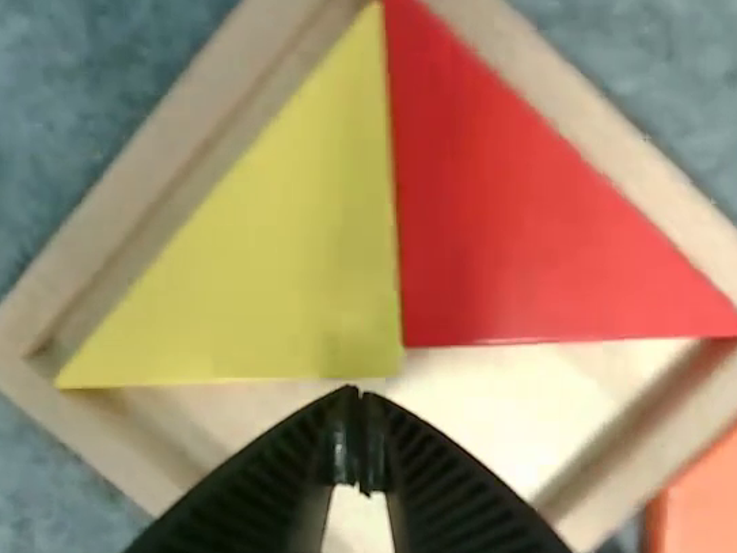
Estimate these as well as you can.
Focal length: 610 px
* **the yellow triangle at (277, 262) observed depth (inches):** 4.5
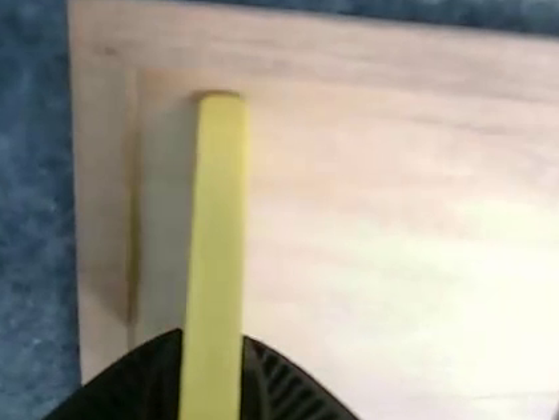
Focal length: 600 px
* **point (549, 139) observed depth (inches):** 4.4
